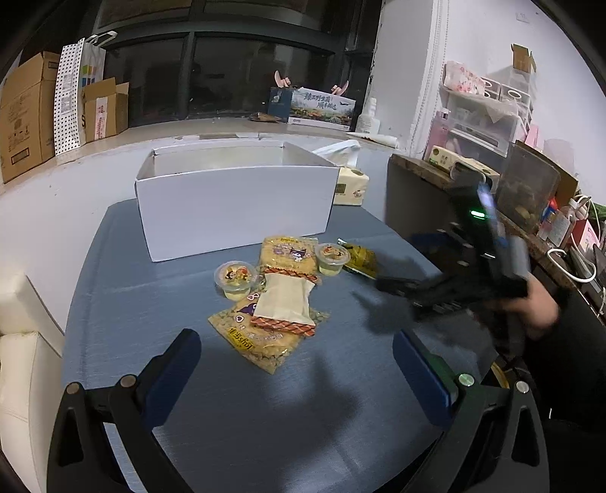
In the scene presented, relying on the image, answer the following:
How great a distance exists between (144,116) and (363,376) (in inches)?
44.61

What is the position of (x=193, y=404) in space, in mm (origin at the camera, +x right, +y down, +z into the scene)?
(-89, 119, 155)

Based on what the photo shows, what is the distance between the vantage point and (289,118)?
2.514 ft

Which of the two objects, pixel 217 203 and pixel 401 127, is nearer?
pixel 217 203

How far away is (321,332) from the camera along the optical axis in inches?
9.48

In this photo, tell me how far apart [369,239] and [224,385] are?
0.34 metres

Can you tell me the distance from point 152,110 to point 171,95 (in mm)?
106

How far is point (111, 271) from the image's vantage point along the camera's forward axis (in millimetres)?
248

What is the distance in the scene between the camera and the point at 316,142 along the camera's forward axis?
564 millimetres

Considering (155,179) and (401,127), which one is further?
(401,127)

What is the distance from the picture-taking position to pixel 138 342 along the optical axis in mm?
186

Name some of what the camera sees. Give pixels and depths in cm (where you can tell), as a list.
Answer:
- white open box (235,197): 28.3 cm
- beige packet (284,303): 21.9 cm
- dotted paper bag (72,87)
- white cushion (23,364)
- wooden shelf (447,182)
- grey-blue table (265,417): 16.0 cm

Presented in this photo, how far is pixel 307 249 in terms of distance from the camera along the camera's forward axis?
1.059ft

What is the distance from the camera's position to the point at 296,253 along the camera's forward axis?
0.31 meters

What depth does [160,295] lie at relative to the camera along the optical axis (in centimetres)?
23.8

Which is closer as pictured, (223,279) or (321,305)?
(223,279)

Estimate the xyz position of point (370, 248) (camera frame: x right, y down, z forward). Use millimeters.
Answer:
(124, -24, 388)

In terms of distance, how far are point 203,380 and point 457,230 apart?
1.115 feet
